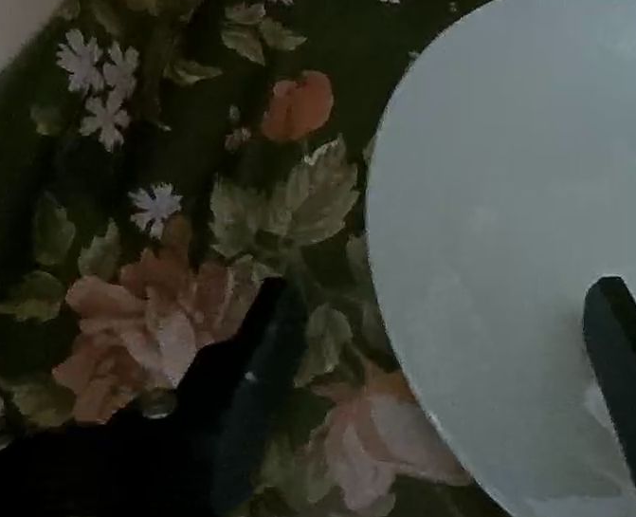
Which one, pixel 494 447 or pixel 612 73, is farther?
pixel 612 73

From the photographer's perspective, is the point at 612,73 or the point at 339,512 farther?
the point at 612,73

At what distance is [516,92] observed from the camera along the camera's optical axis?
0.421 feet

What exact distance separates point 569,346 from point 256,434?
0.210 ft

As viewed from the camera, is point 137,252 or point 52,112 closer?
point 52,112

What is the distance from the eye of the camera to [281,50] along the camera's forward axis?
17.0 cm

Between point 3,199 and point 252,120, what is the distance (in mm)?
82

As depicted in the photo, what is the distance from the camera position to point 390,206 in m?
0.116

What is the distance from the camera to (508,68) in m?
0.129

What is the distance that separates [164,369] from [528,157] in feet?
0.335

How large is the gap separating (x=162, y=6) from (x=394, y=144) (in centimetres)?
6.5

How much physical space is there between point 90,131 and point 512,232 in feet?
0.302

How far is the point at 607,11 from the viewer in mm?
134

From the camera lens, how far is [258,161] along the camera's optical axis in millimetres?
155

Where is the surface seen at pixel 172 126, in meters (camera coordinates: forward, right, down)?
(0.144, -0.038, -0.032)

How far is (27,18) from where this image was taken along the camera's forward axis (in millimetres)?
89

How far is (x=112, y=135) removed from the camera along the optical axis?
11.9 cm

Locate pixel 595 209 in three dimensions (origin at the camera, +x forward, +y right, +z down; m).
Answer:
(0.126, 0.065, -0.010)

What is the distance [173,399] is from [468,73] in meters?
0.095

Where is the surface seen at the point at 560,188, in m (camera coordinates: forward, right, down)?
(0.126, 0.056, -0.015)

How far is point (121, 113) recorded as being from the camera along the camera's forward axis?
0.119 metres
